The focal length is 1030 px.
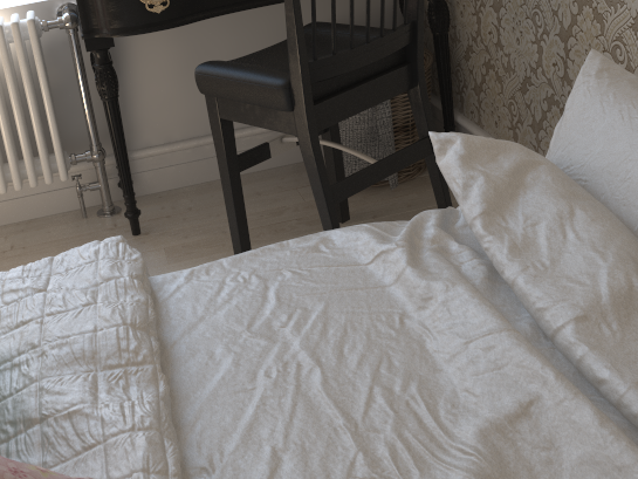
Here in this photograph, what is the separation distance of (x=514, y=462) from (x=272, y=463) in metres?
0.28

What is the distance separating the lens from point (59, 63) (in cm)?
314

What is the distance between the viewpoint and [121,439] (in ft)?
4.10

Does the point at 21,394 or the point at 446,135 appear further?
the point at 446,135

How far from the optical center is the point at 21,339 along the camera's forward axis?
149 cm

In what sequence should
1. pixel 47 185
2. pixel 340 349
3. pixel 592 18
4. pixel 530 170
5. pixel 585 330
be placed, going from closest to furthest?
pixel 585 330 < pixel 340 349 < pixel 530 170 < pixel 592 18 < pixel 47 185

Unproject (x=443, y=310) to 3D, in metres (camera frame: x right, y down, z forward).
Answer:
(0.17, 0.10, 1.50)

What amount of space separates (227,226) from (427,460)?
1.88 m

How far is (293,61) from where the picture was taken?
7.48 feet

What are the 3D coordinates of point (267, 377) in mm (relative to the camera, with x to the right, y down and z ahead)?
(-72, 185, 1448)

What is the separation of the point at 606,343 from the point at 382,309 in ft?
1.15

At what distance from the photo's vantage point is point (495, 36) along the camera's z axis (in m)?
2.84

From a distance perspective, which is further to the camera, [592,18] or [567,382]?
[592,18]

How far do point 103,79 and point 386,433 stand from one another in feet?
6.00

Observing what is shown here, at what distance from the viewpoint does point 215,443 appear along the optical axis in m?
1.33

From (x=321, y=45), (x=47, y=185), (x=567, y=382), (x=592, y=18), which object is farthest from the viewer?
(x=47, y=185)

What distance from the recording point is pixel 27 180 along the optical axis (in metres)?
3.25

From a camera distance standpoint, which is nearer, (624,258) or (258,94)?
(624,258)

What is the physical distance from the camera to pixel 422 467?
49.2 inches

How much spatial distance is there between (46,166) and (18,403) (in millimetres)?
1834

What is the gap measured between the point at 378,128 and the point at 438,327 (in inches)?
63.2

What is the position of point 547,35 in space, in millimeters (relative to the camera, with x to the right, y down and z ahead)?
(554, -496, 2534)

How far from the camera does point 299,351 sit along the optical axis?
1499 mm
